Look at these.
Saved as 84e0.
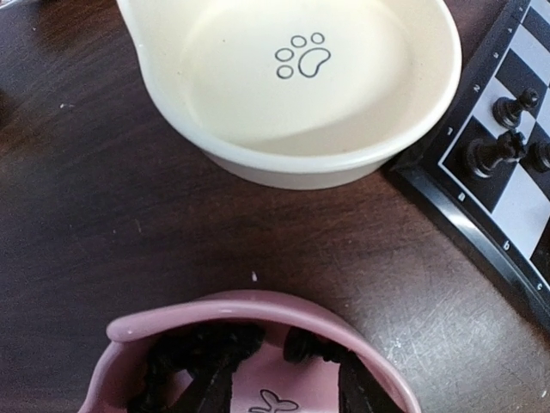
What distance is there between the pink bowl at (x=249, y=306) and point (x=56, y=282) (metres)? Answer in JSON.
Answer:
{"estimate_m": 0.125}
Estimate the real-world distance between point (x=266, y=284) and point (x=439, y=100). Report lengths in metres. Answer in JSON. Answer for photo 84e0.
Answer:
{"estimate_m": 0.097}
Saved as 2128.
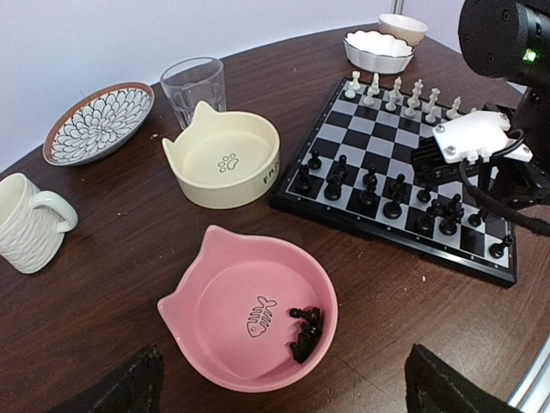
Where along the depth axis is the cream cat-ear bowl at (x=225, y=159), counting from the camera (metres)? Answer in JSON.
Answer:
{"estimate_m": 0.341}
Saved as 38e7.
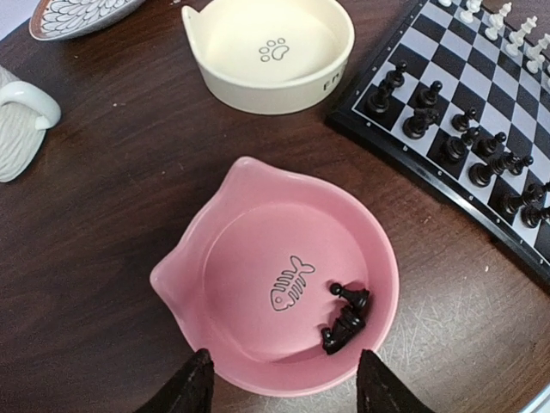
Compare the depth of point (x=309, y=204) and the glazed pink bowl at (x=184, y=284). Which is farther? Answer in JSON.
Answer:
{"estimate": "point (x=309, y=204)"}
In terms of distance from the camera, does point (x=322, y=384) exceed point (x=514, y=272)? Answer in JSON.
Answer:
{"estimate": false}
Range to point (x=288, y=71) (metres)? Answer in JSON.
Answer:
{"estimate_m": 0.211}
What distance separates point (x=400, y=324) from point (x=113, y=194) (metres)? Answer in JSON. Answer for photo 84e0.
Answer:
{"estimate_m": 0.148}
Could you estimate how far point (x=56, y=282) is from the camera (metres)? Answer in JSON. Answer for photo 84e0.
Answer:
{"estimate_m": 0.122}
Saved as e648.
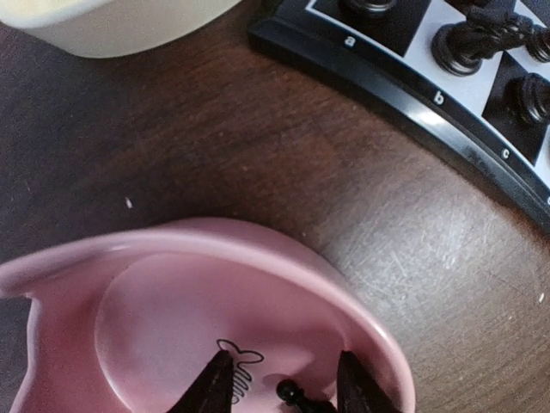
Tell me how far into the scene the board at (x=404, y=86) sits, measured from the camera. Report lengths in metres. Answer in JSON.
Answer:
{"estimate_m": 0.075}
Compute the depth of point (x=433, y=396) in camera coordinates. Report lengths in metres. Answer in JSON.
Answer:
{"estimate_m": 0.111}
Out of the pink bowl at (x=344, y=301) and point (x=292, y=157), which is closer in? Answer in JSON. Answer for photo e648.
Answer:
{"estimate": "pink bowl at (x=344, y=301)"}
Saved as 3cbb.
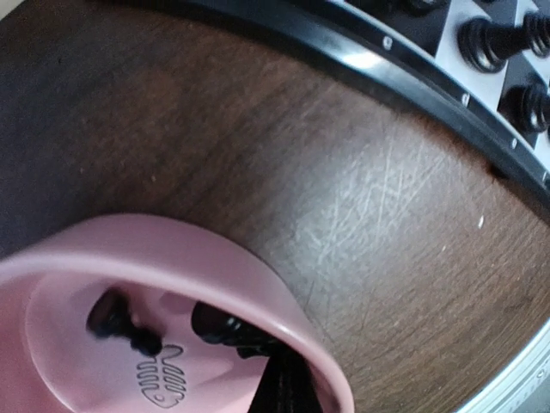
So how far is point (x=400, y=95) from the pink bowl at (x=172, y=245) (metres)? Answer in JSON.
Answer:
{"estimate_m": 0.072}
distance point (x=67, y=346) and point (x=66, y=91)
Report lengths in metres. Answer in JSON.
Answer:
{"estimate_m": 0.087}
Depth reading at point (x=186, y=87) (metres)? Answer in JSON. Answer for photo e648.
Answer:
{"estimate_m": 0.090}
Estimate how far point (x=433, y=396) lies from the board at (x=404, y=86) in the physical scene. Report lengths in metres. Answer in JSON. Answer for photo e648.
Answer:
{"estimate_m": 0.139}
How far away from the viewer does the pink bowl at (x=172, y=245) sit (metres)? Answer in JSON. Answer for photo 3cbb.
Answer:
{"estimate_m": 0.064}
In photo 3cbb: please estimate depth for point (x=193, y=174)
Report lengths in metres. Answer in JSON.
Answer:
{"estimate_m": 0.081}
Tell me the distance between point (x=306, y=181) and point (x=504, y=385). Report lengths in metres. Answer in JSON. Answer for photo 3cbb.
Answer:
{"estimate_m": 0.256}
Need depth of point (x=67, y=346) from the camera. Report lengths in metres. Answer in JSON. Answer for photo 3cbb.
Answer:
{"estimate_m": 0.078}
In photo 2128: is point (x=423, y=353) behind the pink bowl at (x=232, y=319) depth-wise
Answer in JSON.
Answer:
{"estimate": false}
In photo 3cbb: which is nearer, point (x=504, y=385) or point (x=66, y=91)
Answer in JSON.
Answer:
{"estimate": "point (x=66, y=91)"}
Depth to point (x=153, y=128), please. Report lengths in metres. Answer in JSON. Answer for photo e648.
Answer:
{"estimate_m": 0.092}
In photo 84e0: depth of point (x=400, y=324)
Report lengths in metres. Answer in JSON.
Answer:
{"estimate_m": 0.115}
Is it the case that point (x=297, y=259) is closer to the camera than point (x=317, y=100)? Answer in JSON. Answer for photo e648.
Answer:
{"estimate": true}
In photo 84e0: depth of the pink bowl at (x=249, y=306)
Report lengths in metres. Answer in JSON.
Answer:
{"estimate_m": 0.076}
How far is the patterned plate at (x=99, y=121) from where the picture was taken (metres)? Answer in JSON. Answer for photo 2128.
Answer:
{"estimate_m": 0.420}
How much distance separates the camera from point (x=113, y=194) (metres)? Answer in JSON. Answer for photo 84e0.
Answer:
{"estimate_m": 0.125}
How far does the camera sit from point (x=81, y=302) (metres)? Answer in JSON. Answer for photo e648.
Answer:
{"estimate_m": 0.080}
